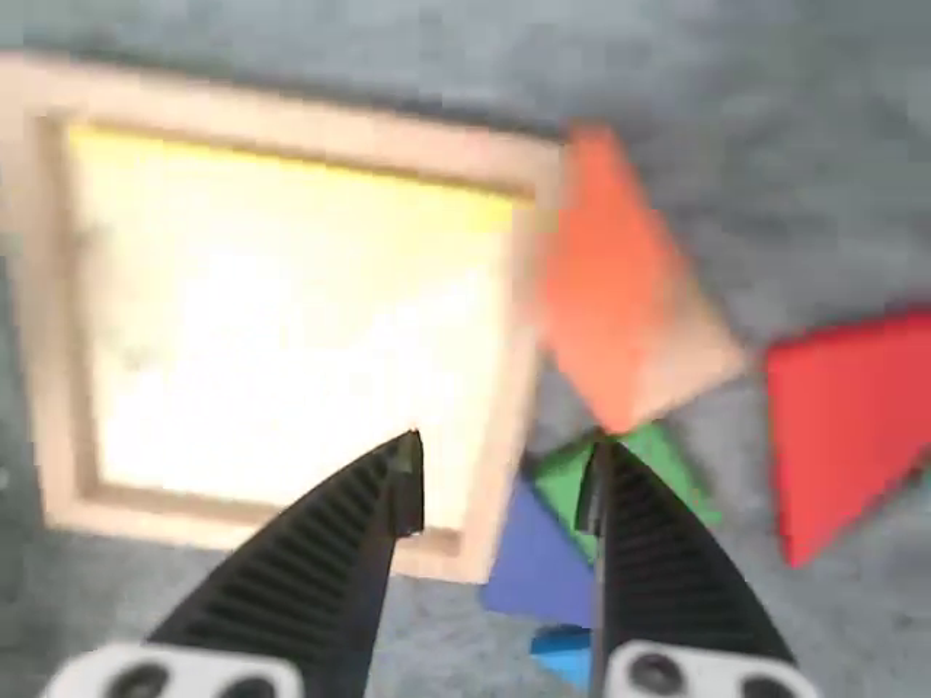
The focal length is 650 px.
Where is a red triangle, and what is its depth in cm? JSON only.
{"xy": [851, 422], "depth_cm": 16.6}
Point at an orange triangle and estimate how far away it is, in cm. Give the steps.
Pixel: (605, 291)
Opposite edges: (535, 328), (673, 240)
Size in pixels = √((673 - 535)² + (328 - 240)²) = 164 px
Real size ≈ 3.8 cm
Depth = focal length · real size / size in pixels = 650 · 3.8 / 164 = 15.1 cm
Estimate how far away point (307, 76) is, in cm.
14.4
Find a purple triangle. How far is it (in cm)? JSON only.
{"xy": [538, 569], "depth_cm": 18.4}
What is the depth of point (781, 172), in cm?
14.9
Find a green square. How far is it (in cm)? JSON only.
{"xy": [664, 457], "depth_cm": 17.2}
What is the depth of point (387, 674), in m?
0.215
